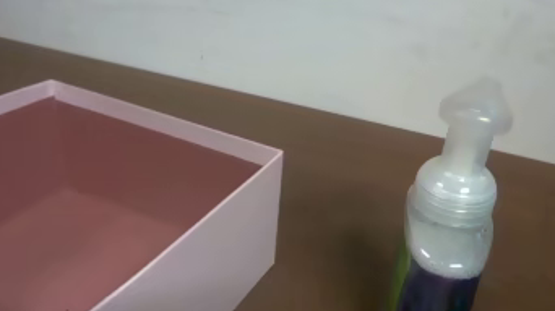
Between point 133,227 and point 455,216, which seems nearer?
point 455,216

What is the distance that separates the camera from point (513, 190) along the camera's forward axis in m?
0.509

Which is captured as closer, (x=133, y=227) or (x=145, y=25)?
(x=133, y=227)

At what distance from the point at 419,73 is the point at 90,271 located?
1.301ft

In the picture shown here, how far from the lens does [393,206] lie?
0.468 m

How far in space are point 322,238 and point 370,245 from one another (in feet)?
0.129

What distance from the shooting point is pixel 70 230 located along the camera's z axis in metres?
0.409

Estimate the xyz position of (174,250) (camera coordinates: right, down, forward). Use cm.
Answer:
(-4.5, 4.3, 24.8)

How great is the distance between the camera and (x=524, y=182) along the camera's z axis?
529mm

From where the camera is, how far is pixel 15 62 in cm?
71.0

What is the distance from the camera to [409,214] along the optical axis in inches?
10.35

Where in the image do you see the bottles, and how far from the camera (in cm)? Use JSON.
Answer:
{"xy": [445, 271], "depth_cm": 24.1}

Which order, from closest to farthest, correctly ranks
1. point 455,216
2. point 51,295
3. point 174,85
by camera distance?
1. point 455,216
2. point 51,295
3. point 174,85

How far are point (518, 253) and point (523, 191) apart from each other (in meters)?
0.118

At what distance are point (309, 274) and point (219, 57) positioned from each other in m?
0.372

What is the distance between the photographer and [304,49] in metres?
0.627

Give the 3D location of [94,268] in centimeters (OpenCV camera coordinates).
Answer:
(-12.0, 7.6, 37.3)

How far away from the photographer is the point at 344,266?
389mm
